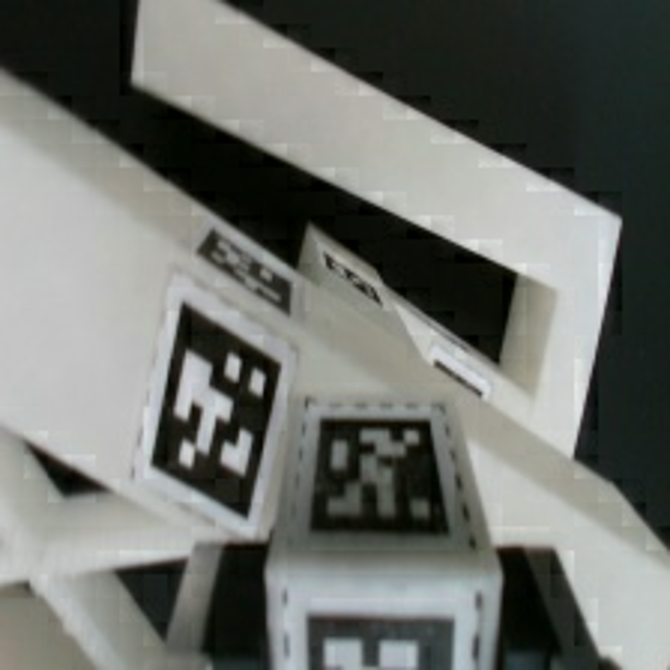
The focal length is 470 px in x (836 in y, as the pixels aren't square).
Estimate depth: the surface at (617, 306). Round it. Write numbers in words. twenty-one centimetres
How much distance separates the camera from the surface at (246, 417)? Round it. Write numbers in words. ten centimetres
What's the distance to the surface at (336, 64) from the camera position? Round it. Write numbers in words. eighteen centimetres
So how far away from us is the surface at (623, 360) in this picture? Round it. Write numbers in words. twenty-one centimetres
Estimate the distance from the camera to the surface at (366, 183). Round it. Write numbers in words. sixteen centimetres
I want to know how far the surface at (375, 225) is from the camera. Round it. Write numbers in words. nineteen centimetres
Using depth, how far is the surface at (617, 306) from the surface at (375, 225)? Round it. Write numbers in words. eleven centimetres
